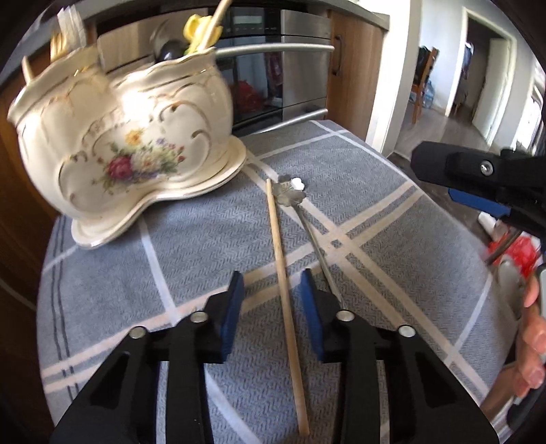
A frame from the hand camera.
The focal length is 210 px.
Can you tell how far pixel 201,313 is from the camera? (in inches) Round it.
About 3 in
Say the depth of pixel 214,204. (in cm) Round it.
About 17 cm
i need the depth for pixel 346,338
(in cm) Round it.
About 7 cm
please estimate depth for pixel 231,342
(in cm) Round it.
About 8 cm
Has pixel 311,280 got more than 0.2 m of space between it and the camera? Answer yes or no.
No
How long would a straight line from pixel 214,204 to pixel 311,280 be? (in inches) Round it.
About 4 in
